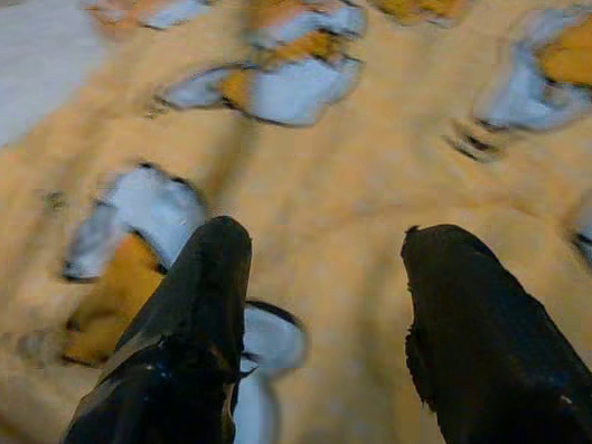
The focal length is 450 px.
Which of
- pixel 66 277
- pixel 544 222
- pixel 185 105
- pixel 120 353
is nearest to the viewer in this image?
pixel 120 353

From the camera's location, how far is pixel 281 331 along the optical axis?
11.78 inches

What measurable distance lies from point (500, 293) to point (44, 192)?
417 mm

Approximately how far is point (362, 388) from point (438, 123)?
0.678ft

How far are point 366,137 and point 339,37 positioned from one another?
0.182 m

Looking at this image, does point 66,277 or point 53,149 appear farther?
point 53,149

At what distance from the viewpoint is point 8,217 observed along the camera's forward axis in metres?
0.386

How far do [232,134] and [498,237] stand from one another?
22.0cm

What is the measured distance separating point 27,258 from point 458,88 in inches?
15.06

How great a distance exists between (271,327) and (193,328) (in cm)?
24.3

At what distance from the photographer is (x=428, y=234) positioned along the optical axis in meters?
0.099

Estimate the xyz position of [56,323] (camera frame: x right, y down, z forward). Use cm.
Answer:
(-17.6, 7.5, 33.2)

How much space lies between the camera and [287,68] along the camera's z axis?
0.463m

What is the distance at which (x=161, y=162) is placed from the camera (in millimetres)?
370

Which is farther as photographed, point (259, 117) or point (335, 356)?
point (259, 117)

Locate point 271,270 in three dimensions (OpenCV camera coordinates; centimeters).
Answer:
(-1.7, 3.3, 31.1)

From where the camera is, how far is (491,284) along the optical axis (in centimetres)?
7.5

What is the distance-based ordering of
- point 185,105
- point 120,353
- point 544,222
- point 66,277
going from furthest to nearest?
point 185,105 → point 66,277 → point 544,222 → point 120,353

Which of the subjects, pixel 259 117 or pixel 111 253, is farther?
pixel 259 117

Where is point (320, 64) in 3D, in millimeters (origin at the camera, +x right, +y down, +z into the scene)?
(26, -164, 460)

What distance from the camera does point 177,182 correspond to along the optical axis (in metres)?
0.339

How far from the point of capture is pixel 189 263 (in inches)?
3.11

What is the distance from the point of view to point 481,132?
0.333 meters
